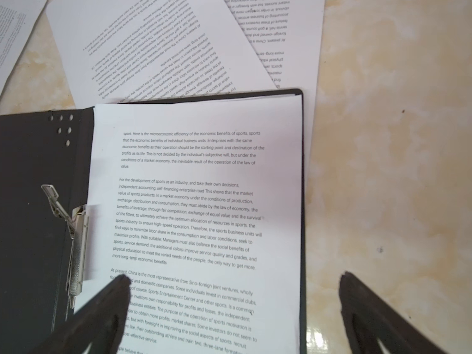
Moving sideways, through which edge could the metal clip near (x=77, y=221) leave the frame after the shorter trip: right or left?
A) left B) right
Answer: A
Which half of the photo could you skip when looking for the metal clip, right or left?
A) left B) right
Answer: B
